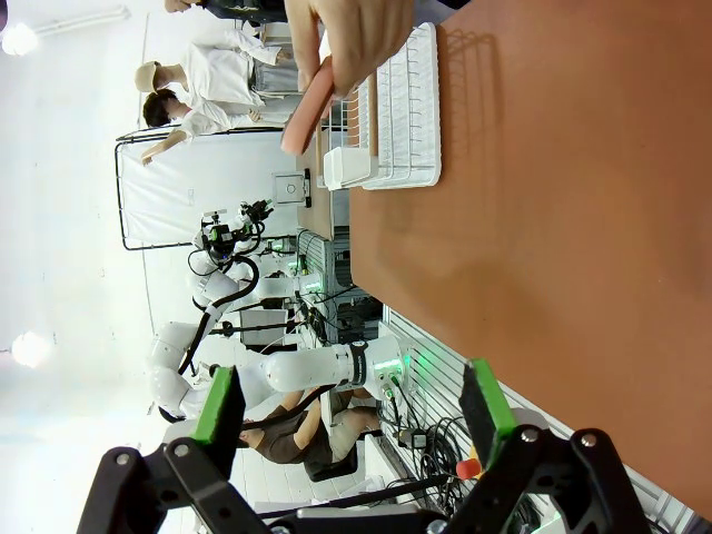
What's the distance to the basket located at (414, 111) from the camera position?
Around 68.5 cm.
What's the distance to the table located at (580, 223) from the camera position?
Around 40.1 cm.
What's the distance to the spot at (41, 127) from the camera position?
Around 354.2 cm.
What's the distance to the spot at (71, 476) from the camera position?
Around 298.8 cm.
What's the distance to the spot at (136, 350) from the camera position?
Around 415.9 cm.
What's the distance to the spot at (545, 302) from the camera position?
Around 46.6 cm.
